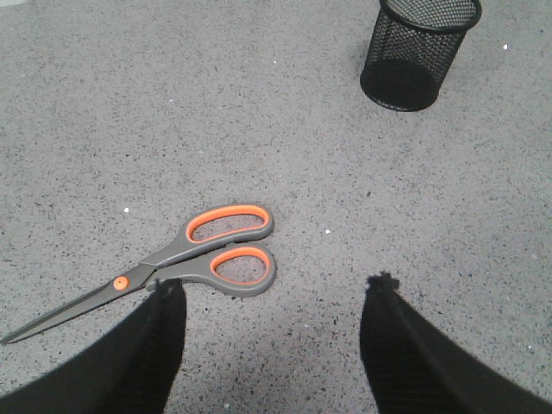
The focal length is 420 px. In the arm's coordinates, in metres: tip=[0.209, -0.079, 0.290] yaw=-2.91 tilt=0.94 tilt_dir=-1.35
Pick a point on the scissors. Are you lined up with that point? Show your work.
Scissors: pixel (188, 259)
Spot straight below the gripper: (259, 403)
Gap right in the picture ≈ -0.058 m
Gap up in the picture ≈ 0.096 m
Picture right, in the arm's axes = (cos(yaw), sin(yaw)) = (cos(-2.91), sin(-2.91)) = (-0.973, -0.230)
Picture up, in the arm's axes = (-sin(yaw), cos(yaw)) = (0.230, -0.973)
Move = gap right × picture right + gap up × picture up = -0.058 × (-0.973, -0.230) + 0.096 × (0.230, -0.973) = (0.079, -0.080) m
Goal = tip + move = (0.209, -0.079) + (0.079, -0.080) = (0.288, -0.159) m
Distance to move = √(0.079² + (-0.080)²) = 0.112 m
Lined up (within 0.02 m)? 0.112 ≥ 0.02, so no
